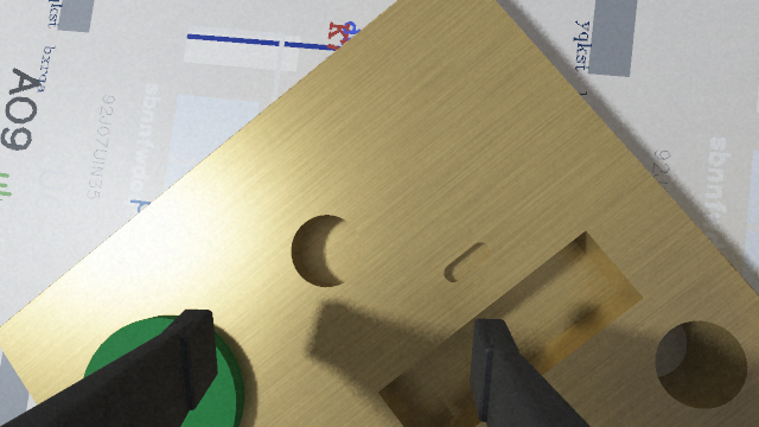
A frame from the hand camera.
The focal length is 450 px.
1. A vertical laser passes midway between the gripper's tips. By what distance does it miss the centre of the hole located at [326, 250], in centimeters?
3
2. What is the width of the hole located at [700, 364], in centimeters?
3
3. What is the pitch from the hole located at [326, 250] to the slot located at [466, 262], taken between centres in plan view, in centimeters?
5
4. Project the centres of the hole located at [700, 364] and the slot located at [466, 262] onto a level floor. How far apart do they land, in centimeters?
8
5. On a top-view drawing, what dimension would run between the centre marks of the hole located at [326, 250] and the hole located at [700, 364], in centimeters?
12
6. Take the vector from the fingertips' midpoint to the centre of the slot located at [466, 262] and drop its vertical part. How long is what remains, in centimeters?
4
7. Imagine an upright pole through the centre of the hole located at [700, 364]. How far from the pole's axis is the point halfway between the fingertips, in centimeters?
10
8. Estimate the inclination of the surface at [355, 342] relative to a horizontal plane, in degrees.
0
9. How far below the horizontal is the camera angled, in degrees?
83
